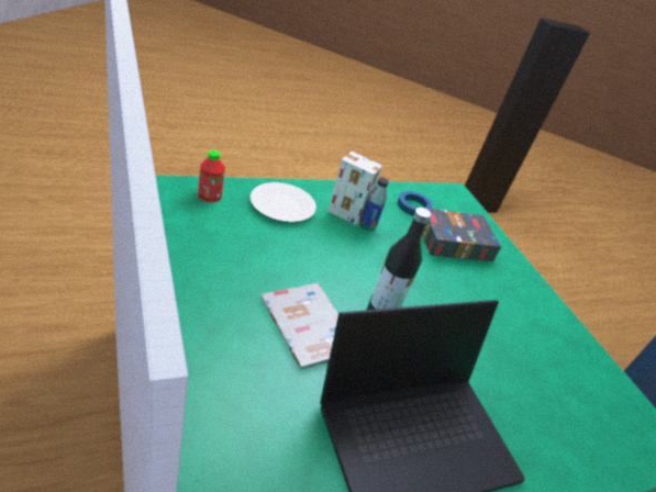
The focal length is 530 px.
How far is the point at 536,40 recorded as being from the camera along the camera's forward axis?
2.44m

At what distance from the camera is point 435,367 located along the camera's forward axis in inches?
41.64

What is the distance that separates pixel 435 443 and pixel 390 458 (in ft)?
0.34

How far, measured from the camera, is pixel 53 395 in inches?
62.53

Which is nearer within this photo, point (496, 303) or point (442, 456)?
point (442, 456)

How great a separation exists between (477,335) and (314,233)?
0.56 metres

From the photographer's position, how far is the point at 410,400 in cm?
104.7

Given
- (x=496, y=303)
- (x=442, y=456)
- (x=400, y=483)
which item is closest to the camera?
(x=400, y=483)

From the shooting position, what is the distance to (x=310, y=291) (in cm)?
123.4

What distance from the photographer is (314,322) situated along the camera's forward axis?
1.16m

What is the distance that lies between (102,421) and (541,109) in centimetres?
239.4

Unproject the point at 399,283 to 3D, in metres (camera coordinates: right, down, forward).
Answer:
(0.156, 0.083, 1.134)

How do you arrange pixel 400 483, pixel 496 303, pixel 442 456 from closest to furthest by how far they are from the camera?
pixel 400 483, pixel 442 456, pixel 496 303

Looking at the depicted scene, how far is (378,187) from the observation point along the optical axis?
1.43 m

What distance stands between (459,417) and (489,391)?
0.423 ft

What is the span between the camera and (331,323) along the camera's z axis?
1168mm

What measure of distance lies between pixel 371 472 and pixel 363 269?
0.56 meters

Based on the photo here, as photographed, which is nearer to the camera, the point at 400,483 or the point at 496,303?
the point at 400,483

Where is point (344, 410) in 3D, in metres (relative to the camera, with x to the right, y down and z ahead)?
(0.032, 0.315, 0.996)

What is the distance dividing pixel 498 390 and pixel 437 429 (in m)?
0.21

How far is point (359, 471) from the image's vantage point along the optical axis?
35.56 inches

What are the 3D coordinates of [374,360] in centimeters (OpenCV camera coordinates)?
(8.8, 21.8, 98.4)
